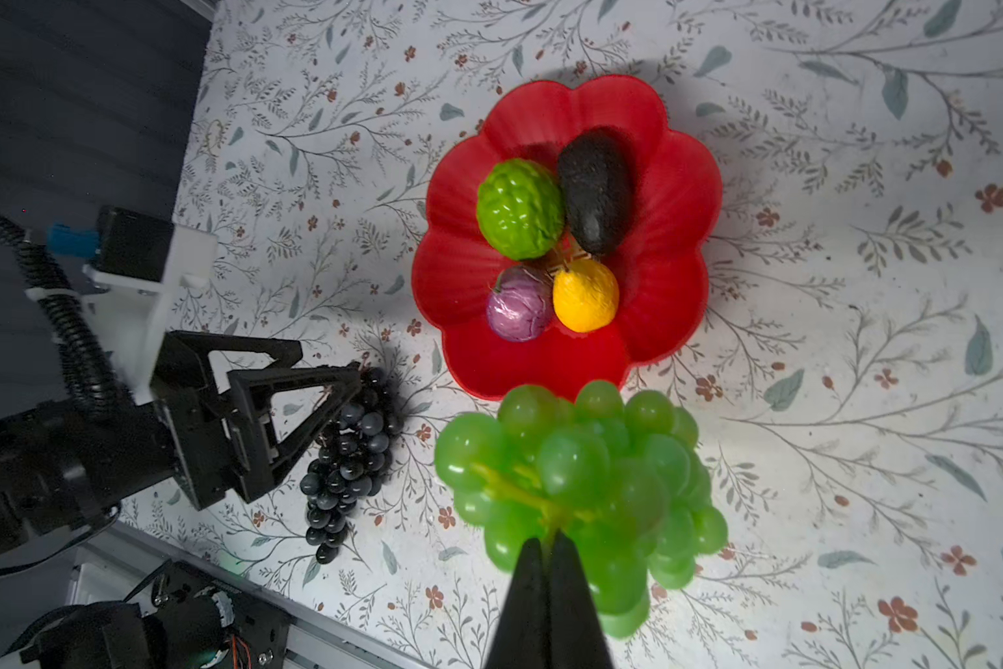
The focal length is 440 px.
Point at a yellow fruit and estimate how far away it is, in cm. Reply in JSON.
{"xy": [584, 290], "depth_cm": 31.3}
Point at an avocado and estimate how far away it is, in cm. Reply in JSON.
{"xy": [593, 168], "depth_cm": 32.5}
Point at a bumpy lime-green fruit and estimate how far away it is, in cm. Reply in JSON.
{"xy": [519, 192], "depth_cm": 32.9}
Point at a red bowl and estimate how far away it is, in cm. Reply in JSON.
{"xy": [545, 111], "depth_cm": 36.8}
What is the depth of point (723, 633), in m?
0.298
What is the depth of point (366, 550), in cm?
41.8
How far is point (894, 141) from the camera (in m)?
0.301
